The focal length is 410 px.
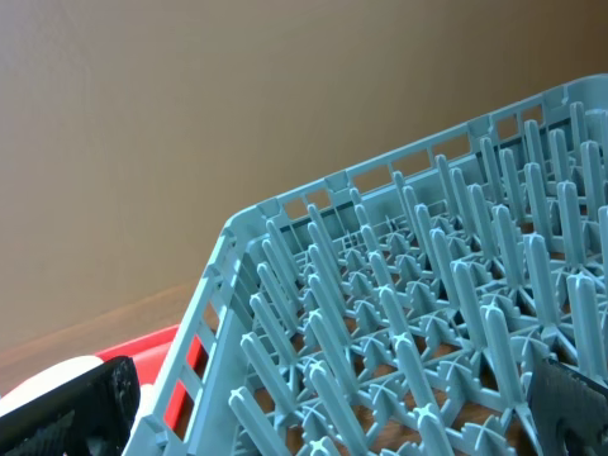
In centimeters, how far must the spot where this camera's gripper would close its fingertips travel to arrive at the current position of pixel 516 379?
19.7

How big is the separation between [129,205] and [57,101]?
6.52 inches

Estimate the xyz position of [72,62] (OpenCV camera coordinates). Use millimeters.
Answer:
(-304, -219, 562)

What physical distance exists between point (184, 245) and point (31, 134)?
0.255 meters

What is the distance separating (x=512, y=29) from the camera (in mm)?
540

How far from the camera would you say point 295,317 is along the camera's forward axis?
423 mm

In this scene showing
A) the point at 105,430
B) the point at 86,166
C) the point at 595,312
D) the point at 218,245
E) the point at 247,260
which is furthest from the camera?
the point at 86,166

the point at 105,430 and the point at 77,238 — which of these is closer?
the point at 105,430

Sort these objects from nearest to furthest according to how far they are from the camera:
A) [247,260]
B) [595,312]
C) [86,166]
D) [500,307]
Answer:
[595,312] → [500,307] → [247,260] → [86,166]

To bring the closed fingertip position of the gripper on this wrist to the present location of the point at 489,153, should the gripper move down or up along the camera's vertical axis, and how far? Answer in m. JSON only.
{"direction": "up", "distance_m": 0.121}

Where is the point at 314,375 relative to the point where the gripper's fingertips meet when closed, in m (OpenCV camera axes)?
(0.000, 0.051, 0.144)

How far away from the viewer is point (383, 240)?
51.1 centimetres

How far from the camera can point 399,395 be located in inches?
11.65

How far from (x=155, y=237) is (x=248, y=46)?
315mm

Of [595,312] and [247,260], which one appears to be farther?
[247,260]

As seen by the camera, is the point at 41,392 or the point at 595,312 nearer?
the point at 595,312

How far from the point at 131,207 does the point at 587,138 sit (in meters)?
0.616

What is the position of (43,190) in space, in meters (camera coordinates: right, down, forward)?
(-0.377, -0.054, 0.624)

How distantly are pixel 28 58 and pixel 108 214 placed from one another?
22.6cm

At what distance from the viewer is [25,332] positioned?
712mm

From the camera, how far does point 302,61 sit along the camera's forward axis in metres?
0.557

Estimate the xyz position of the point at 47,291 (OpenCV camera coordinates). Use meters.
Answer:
(-0.408, 0.102, 0.684)

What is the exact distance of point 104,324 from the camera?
0.659 metres

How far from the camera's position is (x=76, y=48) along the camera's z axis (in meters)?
0.556

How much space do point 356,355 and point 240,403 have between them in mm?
139

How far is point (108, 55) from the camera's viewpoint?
55.8 centimetres

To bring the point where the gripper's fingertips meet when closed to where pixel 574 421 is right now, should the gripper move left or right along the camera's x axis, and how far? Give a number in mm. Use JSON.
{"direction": "right", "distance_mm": 45}
